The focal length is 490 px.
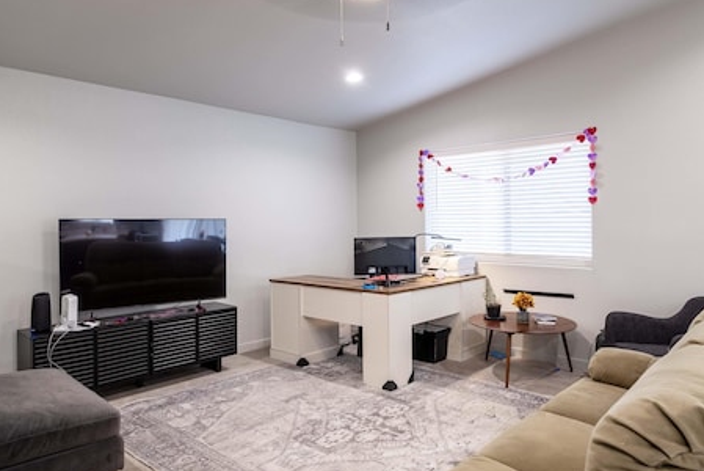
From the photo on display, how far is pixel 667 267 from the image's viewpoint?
3.72 m

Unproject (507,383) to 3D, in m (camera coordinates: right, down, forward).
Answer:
(1.25, 1.18, 3.83)

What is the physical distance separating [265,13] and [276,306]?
2.66 metres

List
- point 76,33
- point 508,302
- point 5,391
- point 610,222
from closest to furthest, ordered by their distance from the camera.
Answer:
point 5,391 → point 76,33 → point 610,222 → point 508,302

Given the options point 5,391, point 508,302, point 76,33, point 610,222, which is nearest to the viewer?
point 5,391

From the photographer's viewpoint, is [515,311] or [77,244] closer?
[77,244]

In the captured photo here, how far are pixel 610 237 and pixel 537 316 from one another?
93 centimetres

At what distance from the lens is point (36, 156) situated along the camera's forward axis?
153 inches

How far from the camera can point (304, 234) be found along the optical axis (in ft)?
18.6

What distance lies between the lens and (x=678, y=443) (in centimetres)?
86

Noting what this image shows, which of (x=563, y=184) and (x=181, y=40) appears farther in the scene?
(x=563, y=184)

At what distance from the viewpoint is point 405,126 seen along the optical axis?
5.55m

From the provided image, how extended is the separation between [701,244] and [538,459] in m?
2.74

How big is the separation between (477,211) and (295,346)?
7.48 ft

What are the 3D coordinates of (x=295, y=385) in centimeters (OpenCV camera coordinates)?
(-45, 122, 402)

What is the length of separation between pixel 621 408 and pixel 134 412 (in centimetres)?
348

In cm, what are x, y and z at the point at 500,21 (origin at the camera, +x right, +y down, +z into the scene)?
(113, -162, 356)

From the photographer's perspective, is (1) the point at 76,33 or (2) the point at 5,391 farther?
(1) the point at 76,33

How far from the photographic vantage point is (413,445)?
2909 millimetres

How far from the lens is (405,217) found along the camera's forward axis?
5584mm

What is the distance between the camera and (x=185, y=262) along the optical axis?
4.38 meters

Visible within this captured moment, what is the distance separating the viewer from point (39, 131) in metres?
3.89

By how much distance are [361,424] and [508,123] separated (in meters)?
3.11
